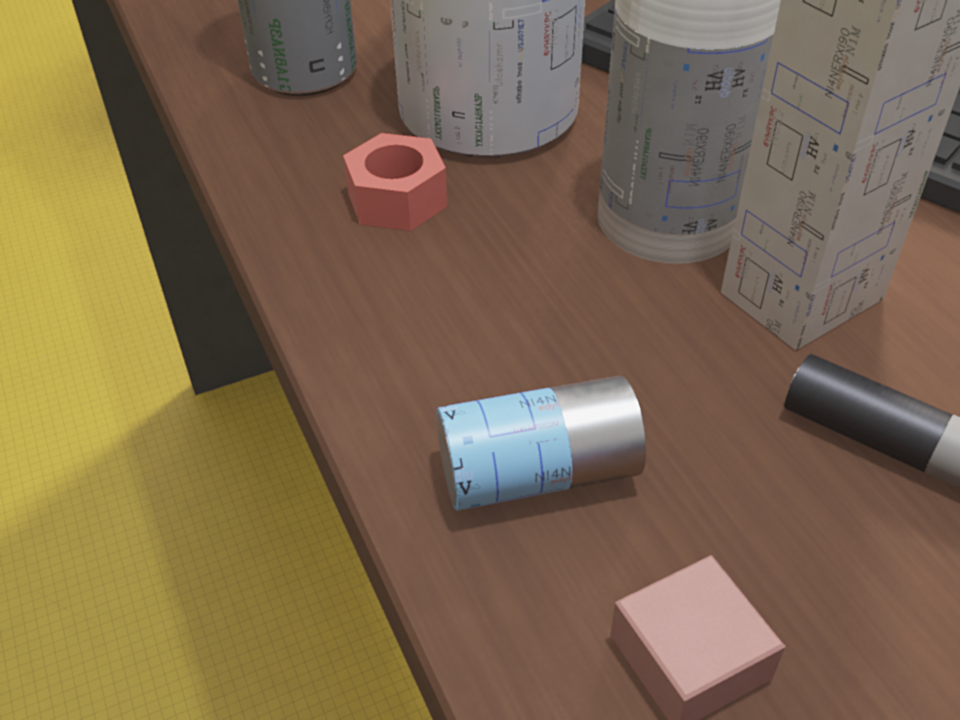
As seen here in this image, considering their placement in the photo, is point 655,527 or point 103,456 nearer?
point 655,527

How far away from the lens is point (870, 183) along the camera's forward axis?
34.0 cm

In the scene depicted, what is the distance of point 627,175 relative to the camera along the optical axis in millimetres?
401

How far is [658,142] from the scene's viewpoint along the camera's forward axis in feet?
1.254

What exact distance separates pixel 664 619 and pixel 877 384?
0.390 feet

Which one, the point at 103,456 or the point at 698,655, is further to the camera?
the point at 103,456

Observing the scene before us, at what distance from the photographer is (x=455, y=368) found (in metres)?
0.381

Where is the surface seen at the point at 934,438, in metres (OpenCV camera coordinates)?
(0.144, 0.025, 0.330)

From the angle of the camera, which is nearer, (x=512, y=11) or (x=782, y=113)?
(x=782, y=113)

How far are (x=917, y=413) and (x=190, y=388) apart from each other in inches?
41.04

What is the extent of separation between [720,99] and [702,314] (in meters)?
0.081

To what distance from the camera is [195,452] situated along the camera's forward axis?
118.5cm

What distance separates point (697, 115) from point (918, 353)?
0.393ft

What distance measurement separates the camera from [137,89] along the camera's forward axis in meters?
0.964

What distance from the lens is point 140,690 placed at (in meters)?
0.984

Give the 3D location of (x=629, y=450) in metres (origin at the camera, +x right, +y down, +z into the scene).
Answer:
(0.046, 0.028, 0.323)

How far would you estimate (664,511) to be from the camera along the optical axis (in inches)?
13.18
